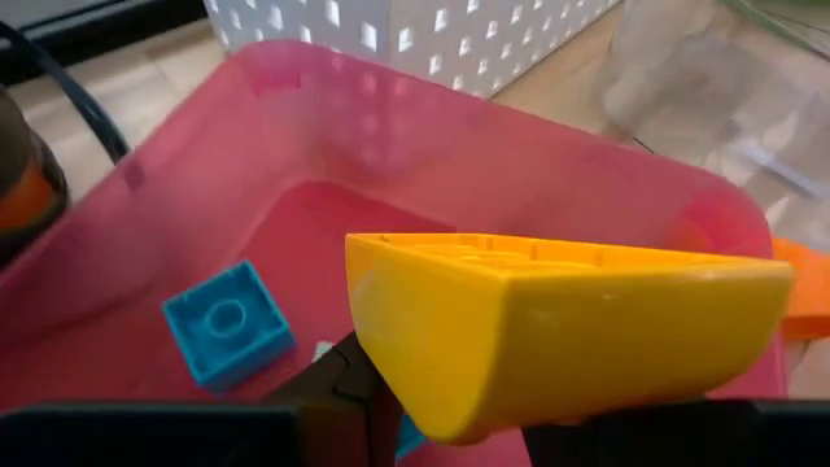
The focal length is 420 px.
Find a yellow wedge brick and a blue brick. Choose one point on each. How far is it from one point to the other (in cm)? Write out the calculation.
Yellow wedge brick: pixel (558, 330), depth ≈ 3.6 cm
Blue brick: pixel (228, 323), depth ≈ 14.7 cm
Difference across the image ≈ 8.2 cm
Depth difference = 14.7 − 3.6 = 11.1 cm
Straight-line distance = √(difference across the image² + depth difference²) = √(8.2² + 11.1²) = 13.8 cm
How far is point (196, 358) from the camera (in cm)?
13.4
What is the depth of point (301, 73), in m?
0.163
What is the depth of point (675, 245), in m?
0.157
